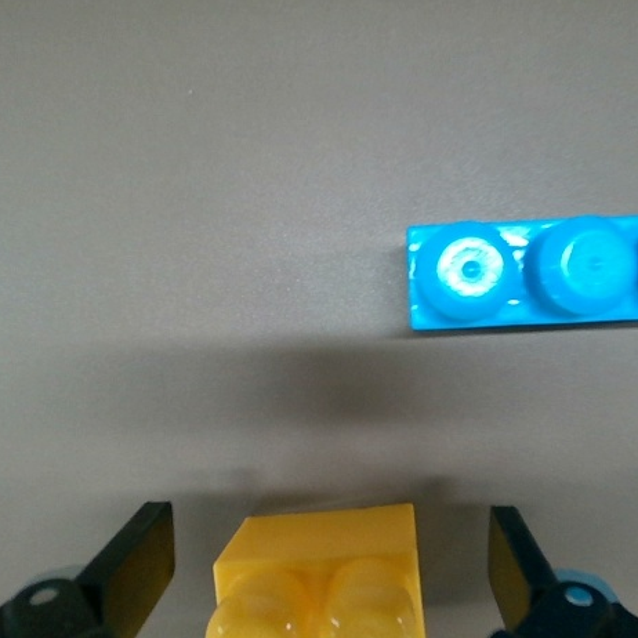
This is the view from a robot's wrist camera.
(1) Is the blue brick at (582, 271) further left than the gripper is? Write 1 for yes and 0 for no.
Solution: 0
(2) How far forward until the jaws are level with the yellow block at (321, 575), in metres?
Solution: 0.006 metres
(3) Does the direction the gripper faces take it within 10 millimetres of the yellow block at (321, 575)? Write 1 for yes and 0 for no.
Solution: 0
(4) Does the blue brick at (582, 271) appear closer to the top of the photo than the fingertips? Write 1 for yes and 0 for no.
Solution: 1
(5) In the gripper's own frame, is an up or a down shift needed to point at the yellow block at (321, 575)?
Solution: down
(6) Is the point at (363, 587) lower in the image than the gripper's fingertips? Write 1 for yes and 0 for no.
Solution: 1
